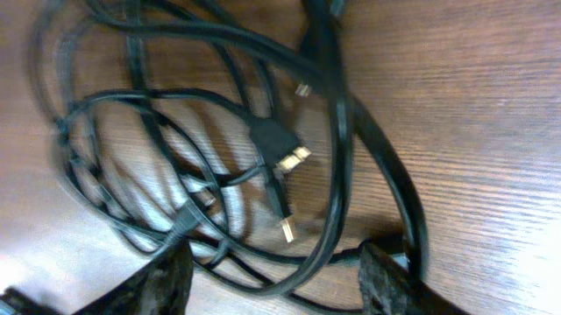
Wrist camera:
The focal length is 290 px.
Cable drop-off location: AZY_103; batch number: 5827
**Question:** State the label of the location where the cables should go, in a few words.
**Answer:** AZY_103

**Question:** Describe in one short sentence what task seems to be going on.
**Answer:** The gripper seems to be reaching for a tangle of black cables, perhaps to pick up or untangle them.

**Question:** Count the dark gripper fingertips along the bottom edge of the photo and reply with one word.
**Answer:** Two

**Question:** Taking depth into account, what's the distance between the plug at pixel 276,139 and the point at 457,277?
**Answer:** 106 mm.

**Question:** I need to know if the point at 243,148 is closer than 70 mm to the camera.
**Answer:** No.

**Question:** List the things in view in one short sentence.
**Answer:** Tangled black cables with connectors lie on a brown wooden surface, with two dark gripper fingertips at the bottom edge.

